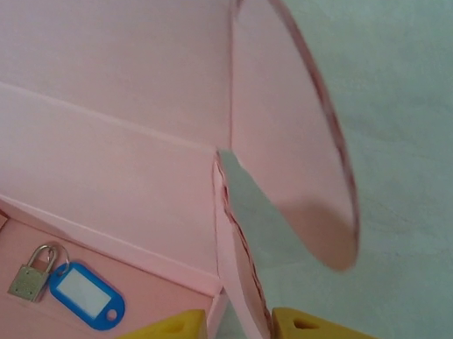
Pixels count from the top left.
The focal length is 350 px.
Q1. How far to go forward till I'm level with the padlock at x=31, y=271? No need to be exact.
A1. 89 millimetres

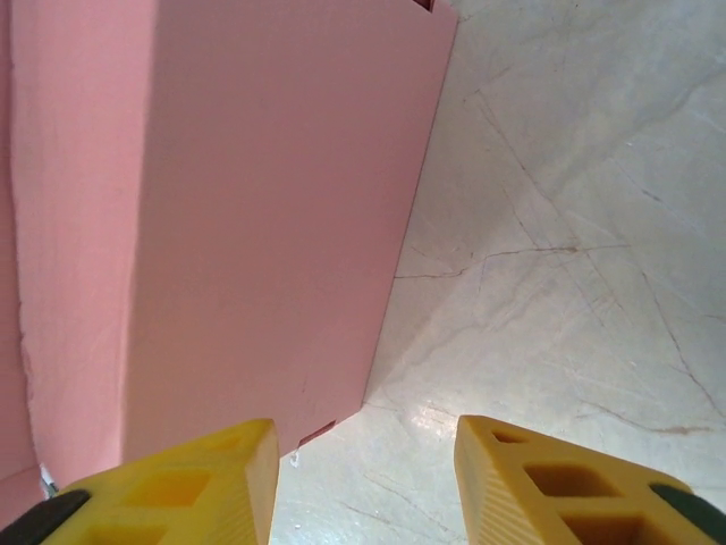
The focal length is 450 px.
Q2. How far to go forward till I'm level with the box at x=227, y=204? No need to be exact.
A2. 24 millimetres

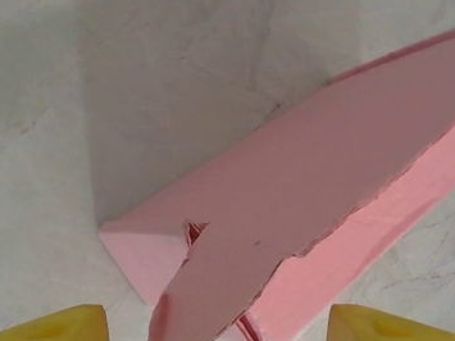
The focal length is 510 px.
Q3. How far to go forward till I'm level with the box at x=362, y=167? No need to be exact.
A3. 40 millimetres

